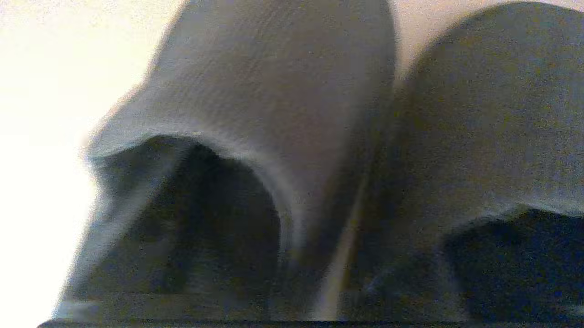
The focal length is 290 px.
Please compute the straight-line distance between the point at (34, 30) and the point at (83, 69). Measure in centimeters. Approximately 2.8 cm.
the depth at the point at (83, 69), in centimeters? Approximately 14.5 cm.
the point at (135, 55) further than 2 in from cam Yep.
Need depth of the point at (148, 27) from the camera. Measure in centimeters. Approximately 14.4 cm.
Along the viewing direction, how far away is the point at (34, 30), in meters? Approximately 0.141 m.
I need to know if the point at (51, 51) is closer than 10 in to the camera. Yep.
